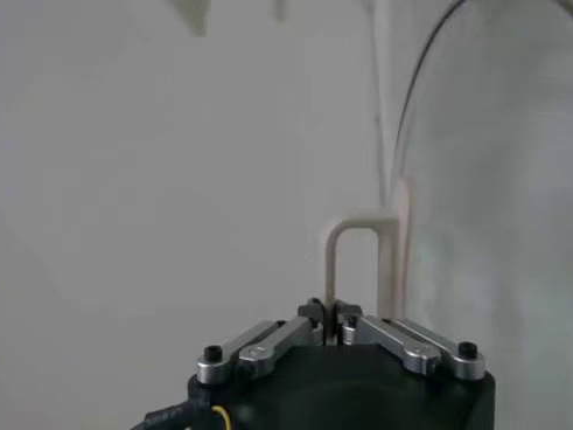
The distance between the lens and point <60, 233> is 54.0 centimeters.
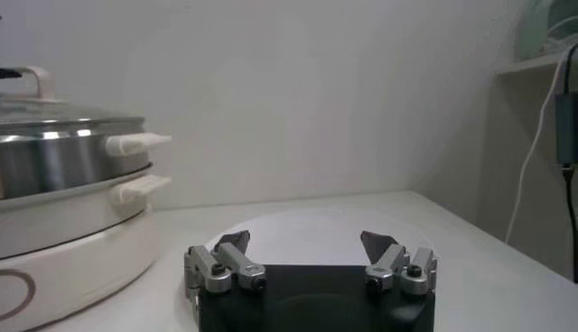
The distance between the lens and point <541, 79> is 75.7 centimeters.
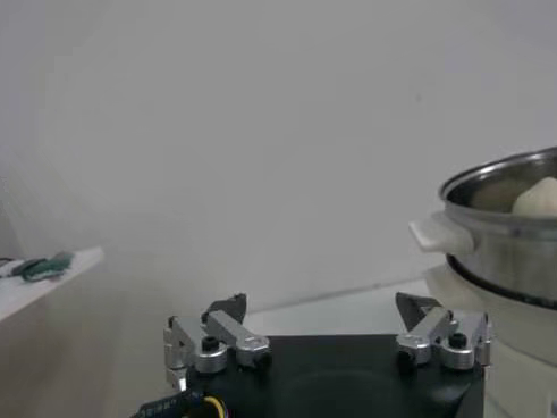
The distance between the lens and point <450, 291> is 35.0 centimeters.
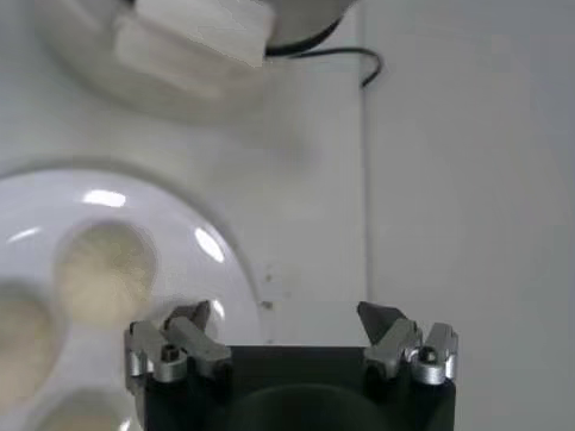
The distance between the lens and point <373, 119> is 52.9 centimeters.
